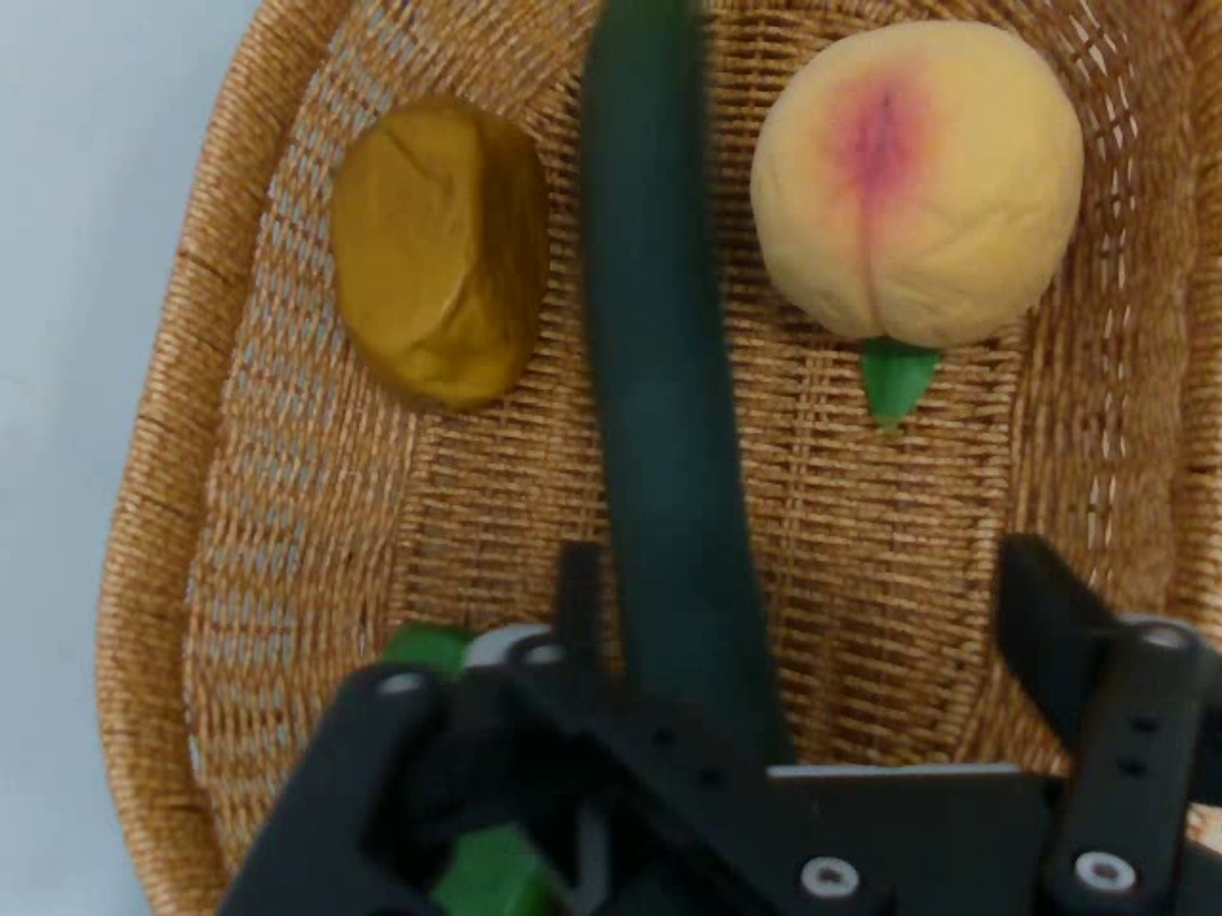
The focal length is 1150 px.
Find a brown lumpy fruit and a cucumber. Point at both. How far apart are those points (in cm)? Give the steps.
Brown lumpy fruit: pixel (445, 249), depth: about 31.2 cm
Cucumber: pixel (667, 420), depth: about 26.0 cm
Difference across the image: about 7.5 cm
Depth difference = 31.2 - 26.0 = 5.2 cm
Straight-line distance = sqrt(difference across the image^2 + depth difference^2) = sqrt(7.5^2 + 5.2^2) = 9.1 cm
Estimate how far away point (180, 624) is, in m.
0.321
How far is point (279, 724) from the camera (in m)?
0.331
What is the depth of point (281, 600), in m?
0.339
